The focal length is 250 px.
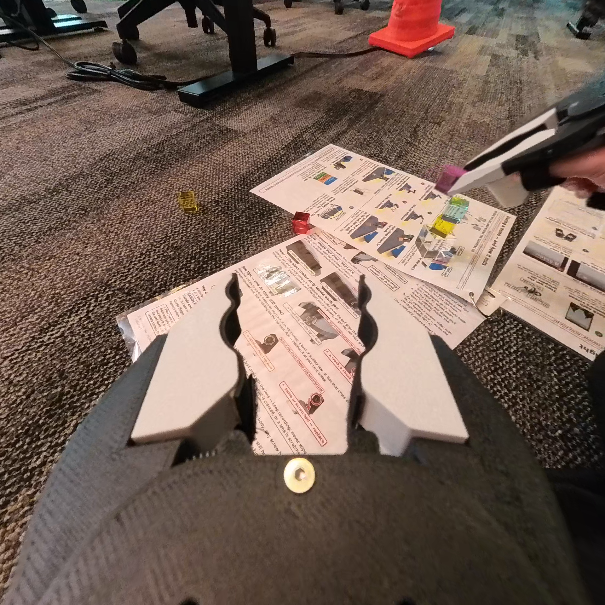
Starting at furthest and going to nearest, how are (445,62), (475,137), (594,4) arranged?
(445,62) → (475,137) → (594,4)

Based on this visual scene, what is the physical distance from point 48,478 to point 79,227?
36.5 centimetres

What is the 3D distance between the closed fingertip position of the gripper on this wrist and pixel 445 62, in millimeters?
1621

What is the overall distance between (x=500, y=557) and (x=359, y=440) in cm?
2.8

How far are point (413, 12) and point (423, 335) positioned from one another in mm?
1719

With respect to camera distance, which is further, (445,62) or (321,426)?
(445,62)

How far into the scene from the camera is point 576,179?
0.841 feet

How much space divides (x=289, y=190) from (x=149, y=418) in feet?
1.664

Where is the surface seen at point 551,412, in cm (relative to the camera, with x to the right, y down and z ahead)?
(27.2, 12.0, 27.7)

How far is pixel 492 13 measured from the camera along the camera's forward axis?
2.200 metres

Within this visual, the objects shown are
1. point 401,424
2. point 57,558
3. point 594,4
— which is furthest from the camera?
point 594,4

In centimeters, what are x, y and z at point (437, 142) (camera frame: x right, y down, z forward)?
(35.3, -41.8, 66.3)

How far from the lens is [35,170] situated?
509 mm

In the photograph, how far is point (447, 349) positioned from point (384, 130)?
79.1cm

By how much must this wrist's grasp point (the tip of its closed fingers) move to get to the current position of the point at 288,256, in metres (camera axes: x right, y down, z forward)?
(-0.022, -0.058, 0.248)

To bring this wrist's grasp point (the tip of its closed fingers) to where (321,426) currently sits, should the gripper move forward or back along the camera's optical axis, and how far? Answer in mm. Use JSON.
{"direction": "forward", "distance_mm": 107}

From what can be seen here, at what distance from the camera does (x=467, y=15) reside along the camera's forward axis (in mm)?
2077

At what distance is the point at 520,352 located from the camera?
1.045 feet

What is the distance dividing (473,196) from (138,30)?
181.4cm

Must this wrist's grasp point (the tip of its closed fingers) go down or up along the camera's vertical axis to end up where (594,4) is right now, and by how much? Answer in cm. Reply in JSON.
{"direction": "up", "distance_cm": 19.7}

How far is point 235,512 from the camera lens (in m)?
0.045

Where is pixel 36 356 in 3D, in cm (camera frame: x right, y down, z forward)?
(-30.3, 6.2, 28.9)

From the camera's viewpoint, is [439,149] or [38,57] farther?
[38,57]

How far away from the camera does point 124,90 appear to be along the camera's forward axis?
781mm

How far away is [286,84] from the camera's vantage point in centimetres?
87.8

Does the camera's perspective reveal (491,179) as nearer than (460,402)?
No

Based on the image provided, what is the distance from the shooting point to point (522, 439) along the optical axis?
0.199 feet
